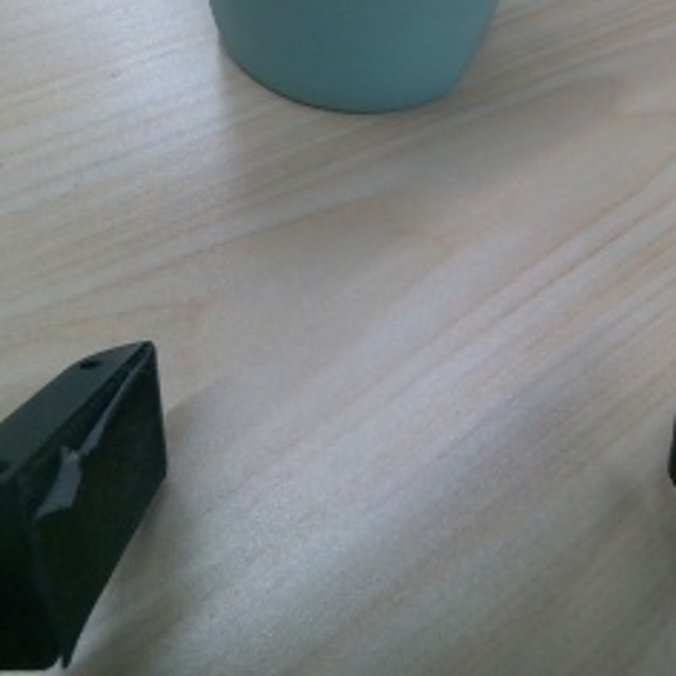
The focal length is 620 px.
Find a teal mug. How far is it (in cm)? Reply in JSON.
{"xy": [356, 50], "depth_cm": 13.2}
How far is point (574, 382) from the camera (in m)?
0.119
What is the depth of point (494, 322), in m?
0.124
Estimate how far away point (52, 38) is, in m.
0.154
